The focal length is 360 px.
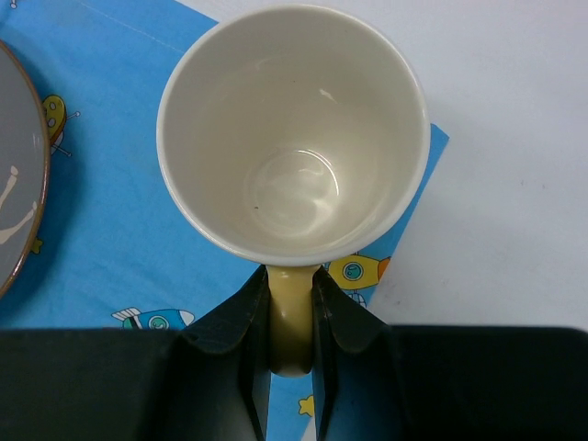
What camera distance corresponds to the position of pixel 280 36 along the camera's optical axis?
0.386 feet

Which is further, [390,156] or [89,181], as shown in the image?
[89,181]

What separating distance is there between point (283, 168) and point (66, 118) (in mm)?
155

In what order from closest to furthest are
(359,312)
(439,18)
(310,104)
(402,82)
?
(359,312) → (402,82) → (310,104) → (439,18)

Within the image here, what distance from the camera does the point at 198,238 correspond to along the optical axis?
0.213 metres

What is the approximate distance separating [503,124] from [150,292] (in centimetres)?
23.7

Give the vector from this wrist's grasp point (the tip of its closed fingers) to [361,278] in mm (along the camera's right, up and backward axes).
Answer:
(41, -14, -62)

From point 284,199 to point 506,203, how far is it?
151 mm

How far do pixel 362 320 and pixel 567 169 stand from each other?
0.701 ft

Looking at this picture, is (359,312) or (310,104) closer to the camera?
(359,312)

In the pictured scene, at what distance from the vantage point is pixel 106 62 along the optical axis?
223 millimetres

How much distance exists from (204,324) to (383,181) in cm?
7.4

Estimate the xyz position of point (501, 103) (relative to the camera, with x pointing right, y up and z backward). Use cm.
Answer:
(13.2, 7.3, -22.5)

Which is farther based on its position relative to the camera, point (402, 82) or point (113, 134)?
point (113, 134)

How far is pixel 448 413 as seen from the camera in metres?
0.029

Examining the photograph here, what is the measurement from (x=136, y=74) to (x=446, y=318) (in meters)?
0.238

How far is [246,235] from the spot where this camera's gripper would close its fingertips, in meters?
0.030

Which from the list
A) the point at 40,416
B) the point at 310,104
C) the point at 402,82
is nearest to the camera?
the point at 40,416

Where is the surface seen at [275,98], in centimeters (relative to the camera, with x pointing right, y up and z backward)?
(-0.6, 4.5, -13.5)

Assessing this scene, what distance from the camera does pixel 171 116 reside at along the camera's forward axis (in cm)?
10.9

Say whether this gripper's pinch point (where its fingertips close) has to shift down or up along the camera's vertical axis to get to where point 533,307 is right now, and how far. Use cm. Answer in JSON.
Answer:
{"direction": "down", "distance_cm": 3.1}

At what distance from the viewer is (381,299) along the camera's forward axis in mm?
211

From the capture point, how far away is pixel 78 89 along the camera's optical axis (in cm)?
22.1

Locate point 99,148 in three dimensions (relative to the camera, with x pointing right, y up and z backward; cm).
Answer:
(-11.6, 4.3, -21.7)

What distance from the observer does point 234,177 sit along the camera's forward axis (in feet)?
0.462

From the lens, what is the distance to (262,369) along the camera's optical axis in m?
0.093

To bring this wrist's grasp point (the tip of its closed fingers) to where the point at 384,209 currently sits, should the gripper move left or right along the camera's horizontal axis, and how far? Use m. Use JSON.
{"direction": "right", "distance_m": 0.029}
